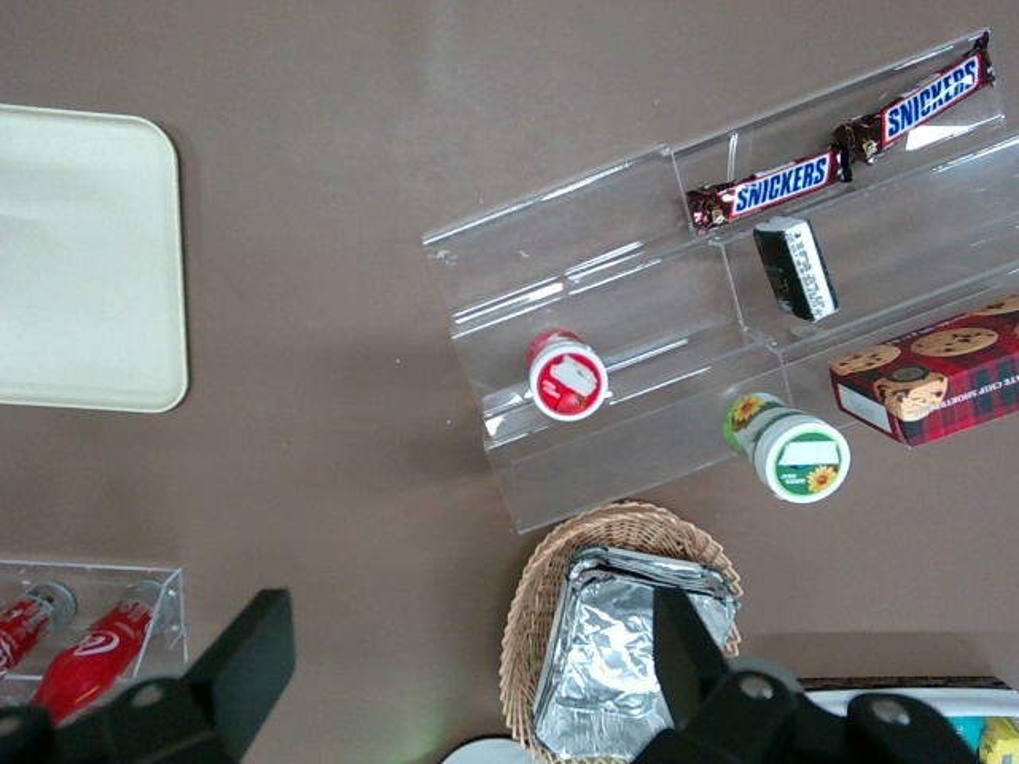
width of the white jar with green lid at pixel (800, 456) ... 45 millimeters
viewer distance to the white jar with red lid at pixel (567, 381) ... 408 millimeters
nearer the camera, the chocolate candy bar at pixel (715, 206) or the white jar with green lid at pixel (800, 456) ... The white jar with green lid
